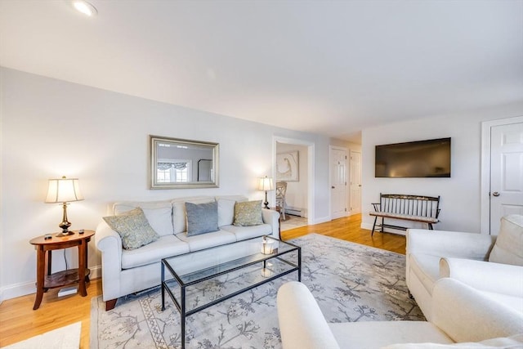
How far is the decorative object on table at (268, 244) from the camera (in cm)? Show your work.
Edges: (266, 236), (266, 254)
Real size ≈ 20.1 cm
Apparent size = 254 - 236 = 18 px
Focal length ≈ 210 px
Distance from the camera = focal length × real size / apparent size = 210 × 20.1 / 18 = 234.5 cm
